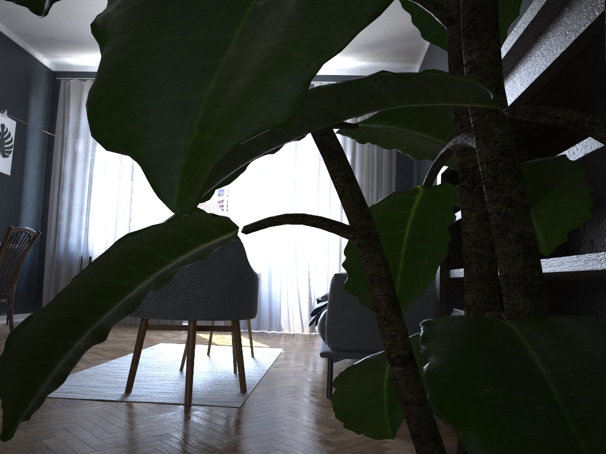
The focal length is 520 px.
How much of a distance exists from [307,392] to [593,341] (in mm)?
2496

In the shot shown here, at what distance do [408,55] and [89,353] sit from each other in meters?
4.28

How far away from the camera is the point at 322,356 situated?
7.99ft

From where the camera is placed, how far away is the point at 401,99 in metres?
0.22

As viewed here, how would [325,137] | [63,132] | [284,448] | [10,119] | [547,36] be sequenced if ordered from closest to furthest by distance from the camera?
[325,137], [547,36], [284,448], [10,119], [63,132]

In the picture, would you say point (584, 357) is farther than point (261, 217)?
No

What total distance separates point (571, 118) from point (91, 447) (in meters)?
1.77

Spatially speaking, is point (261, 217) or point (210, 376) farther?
point (261, 217)

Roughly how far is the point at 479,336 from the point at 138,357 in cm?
244

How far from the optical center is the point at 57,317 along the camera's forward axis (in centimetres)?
27

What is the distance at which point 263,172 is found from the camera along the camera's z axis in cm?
579

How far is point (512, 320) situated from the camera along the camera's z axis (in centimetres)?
23

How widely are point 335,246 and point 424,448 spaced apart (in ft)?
17.8

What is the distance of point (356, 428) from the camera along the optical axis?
0.47m

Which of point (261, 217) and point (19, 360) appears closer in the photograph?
point (19, 360)

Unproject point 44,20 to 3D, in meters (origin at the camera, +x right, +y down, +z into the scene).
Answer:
(-2.53, -2.10, 5.13)

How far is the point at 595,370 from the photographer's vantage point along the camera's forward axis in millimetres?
174

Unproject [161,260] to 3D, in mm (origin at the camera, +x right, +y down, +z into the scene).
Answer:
(-80, 14, 296)

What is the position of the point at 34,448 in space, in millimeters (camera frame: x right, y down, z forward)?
(-825, 654, 1609)

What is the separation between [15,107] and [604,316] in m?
5.83

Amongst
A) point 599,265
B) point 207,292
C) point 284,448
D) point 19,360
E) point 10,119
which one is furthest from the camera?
point 10,119

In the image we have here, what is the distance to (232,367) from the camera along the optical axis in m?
3.19

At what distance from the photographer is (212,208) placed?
6225mm
